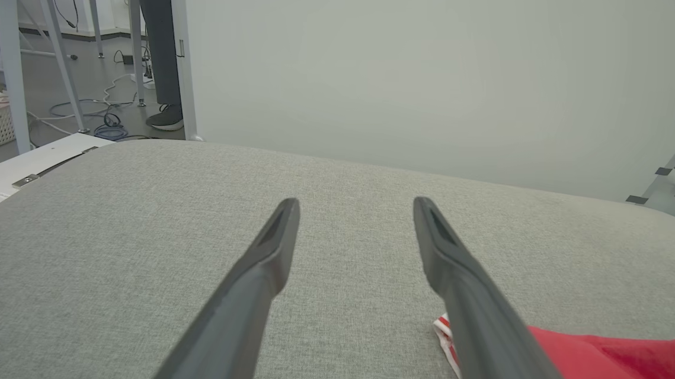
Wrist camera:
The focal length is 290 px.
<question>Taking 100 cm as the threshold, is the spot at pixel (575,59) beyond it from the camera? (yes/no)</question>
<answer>no</answer>
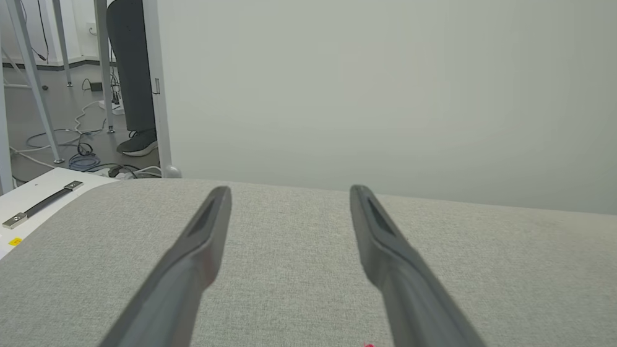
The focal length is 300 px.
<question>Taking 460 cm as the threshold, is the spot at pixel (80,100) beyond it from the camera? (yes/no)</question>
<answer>no</answer>
